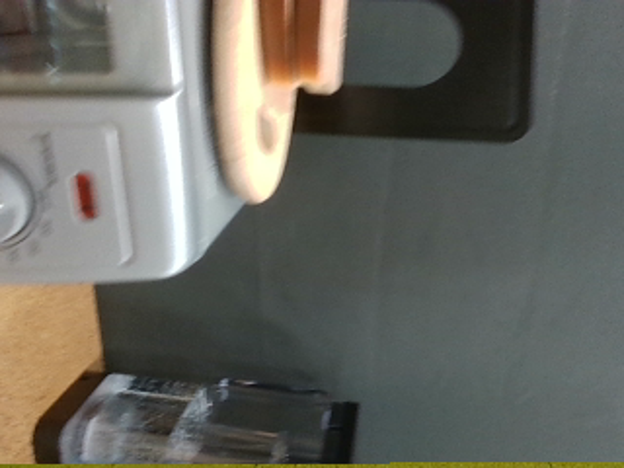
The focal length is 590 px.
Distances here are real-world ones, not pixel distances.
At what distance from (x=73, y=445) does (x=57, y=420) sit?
29 mm

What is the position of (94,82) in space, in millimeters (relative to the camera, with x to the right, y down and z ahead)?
(-85, -56, 226)

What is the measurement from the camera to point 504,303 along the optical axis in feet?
1.922

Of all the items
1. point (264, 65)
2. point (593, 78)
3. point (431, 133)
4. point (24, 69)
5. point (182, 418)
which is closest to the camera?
point (24, 69)

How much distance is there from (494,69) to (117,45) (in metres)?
0.215

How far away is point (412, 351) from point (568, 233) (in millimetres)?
198

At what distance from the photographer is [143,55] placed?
22.5cm

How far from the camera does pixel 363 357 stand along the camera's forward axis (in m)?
0.644

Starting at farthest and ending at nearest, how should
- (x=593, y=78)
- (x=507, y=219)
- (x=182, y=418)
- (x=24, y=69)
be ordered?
(x=182, y=418) → (x=507, y=219) → (x=593, y=78) → (x=24, y=69)

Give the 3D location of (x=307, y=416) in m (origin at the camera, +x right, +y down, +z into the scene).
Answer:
(-0.015, 0.202, 0.654)

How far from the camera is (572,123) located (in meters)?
0.516

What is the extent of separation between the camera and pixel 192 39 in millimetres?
238

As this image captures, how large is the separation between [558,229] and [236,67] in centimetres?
39.8

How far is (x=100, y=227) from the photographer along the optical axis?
0.787ft

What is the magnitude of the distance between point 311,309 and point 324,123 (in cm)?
31.2

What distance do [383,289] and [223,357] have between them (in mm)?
207

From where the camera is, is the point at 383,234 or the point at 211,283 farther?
the point at 211,283

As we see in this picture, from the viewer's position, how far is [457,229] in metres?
0.564

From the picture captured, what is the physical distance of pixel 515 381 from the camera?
0.620m

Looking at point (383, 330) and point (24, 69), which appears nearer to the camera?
point (24, 69)

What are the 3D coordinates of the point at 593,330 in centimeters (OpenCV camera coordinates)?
(26.4, 9.6, 58.1)

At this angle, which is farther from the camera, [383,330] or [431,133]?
[383,330]

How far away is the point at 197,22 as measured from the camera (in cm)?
24.1
